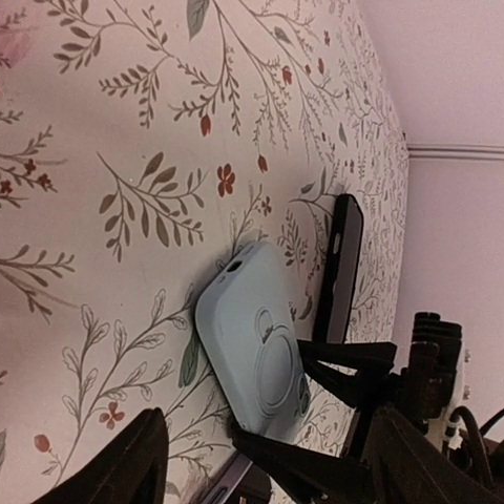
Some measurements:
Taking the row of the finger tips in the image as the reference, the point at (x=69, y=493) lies below it.
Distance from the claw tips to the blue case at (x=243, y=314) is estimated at 89 mm.
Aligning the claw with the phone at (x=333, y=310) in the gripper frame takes 57 mm to the right and 101 mm down.
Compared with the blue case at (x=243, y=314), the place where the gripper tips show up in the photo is lower.
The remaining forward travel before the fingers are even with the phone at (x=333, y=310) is 200 mm.
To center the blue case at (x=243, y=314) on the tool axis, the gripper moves 14 mm to the left and 21 mm down.
